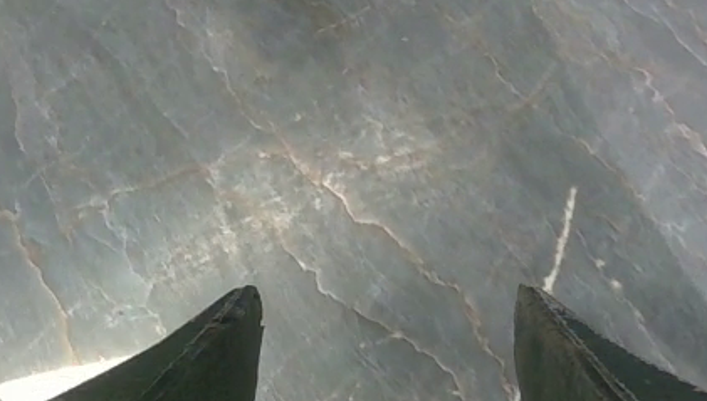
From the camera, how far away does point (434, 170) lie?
200 millimetres

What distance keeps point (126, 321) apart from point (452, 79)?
117 mm

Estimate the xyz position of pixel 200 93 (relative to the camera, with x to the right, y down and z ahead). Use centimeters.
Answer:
(-4.4, -3.1, 21.6)

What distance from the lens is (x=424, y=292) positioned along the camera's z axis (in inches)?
7.81

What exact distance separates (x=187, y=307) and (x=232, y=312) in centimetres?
9.1

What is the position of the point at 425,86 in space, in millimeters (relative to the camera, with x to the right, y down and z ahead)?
(20, -32, 203)

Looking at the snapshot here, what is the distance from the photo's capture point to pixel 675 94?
7.43 inches

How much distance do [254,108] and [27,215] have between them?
78mm

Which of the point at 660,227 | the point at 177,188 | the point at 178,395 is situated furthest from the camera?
the point at 177,188

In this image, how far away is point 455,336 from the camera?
0.196m

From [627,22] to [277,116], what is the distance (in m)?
0.100

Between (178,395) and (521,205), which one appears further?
(521,205)

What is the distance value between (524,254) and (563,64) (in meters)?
0.053

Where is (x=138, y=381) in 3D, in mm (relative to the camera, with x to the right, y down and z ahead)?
(-28, 23, 95)

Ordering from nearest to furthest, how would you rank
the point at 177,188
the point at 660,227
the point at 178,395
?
the point at 178,395, the point at 660,227, the point at 177,188

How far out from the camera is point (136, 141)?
0.718ft

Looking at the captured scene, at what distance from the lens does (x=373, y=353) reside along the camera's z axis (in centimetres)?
20.0

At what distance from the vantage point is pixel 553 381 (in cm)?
10.8

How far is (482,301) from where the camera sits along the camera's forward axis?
0.195m

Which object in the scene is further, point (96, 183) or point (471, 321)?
point (96, 183)

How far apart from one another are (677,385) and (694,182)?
0.365ft

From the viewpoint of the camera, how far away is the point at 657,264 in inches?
7.34
